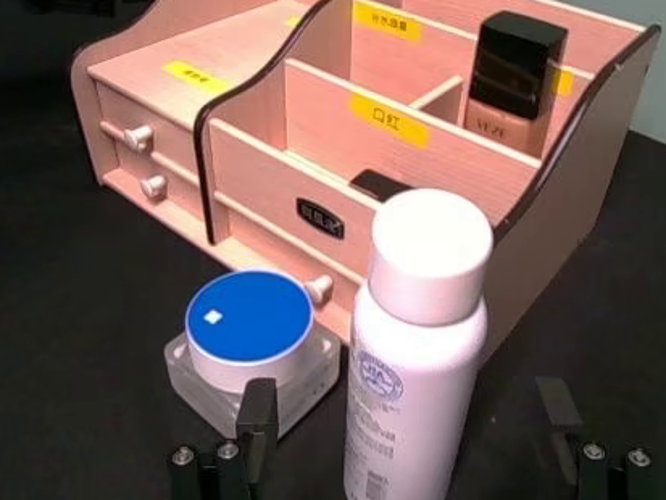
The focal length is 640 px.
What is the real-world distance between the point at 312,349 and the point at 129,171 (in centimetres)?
21.6

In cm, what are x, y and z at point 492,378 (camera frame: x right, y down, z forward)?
(8.0, 6.4, 32.0)

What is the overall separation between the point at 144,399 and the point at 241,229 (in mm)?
109

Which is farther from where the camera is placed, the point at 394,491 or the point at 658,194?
the point at 658,194

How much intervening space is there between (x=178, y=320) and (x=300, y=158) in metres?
0.117

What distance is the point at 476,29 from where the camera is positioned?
38.3 cm

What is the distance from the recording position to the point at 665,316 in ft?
1.137

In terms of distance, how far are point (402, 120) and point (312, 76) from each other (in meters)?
0.062

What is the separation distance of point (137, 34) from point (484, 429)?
311 mm

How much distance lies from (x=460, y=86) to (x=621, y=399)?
184 mm

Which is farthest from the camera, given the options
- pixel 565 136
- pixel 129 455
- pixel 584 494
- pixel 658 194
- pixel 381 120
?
pixel 658 194

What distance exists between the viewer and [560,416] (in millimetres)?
148

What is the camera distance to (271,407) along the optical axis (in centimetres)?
15.4

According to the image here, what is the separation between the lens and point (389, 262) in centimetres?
17.7

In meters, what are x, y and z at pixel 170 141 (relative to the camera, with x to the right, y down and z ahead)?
(-0.093, -0.063, 0.366)

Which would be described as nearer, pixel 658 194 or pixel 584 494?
pixel 584 494

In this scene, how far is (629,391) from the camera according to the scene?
312 millimetres

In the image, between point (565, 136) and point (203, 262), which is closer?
point (565, 136)

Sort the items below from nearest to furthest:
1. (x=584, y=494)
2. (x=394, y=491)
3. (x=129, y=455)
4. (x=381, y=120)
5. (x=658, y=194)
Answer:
1. (x=584, y=494)
2. (x=394, y=491)
3. (x=129, y=455)
4. (x=381, y=120)
5. (x=658, y=194)

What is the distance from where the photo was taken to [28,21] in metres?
0.635

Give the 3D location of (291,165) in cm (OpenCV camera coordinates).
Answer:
(-1.9, -4.0, 30.0)

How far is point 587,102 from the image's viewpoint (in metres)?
0.268

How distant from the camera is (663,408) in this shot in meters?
0.304
